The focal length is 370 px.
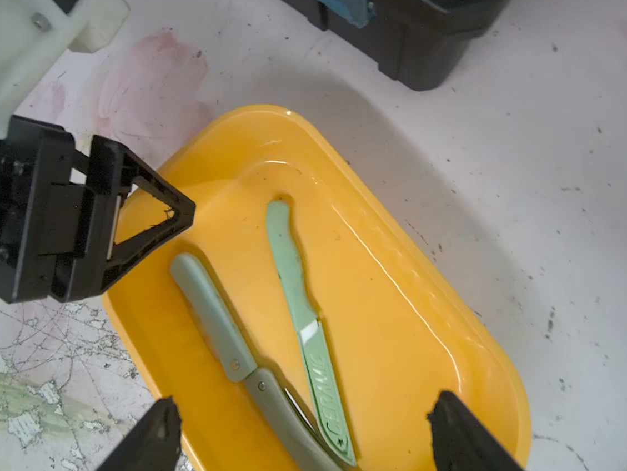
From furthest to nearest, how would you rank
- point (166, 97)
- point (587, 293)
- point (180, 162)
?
point (166, 97)
point (587, 293)
point (180, 162)

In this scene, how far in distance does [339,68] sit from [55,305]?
29.0cm

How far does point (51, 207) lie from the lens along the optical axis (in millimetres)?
143

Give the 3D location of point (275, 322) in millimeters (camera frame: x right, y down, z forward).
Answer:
(-29, 58, 276)

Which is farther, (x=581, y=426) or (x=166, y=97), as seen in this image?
(x=166, y=97)

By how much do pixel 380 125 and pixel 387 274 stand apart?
0.105 metres

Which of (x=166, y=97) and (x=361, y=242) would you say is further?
(x=166, y=97)

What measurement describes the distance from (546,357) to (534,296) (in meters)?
0.036

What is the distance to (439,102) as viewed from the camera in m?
0.278

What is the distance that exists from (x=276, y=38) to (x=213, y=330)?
0.222 meters

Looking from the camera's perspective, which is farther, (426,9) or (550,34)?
(550,34)

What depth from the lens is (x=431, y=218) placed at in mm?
271

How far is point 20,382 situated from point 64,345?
4.5 cm

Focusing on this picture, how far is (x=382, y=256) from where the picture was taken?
27.0cm

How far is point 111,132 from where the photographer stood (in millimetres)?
309

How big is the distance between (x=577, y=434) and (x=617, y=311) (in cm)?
7.7

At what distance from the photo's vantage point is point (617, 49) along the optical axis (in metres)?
0.266

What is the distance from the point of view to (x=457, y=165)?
0.272 m

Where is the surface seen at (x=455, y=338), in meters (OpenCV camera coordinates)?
(0.092, 0.062, 0.253)

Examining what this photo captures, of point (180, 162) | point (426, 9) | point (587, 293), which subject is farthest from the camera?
point (587, 293)

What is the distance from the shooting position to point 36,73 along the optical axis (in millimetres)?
155

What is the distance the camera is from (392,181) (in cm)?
27.7

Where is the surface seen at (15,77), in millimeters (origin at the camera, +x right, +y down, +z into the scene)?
(-128, -63, 150)
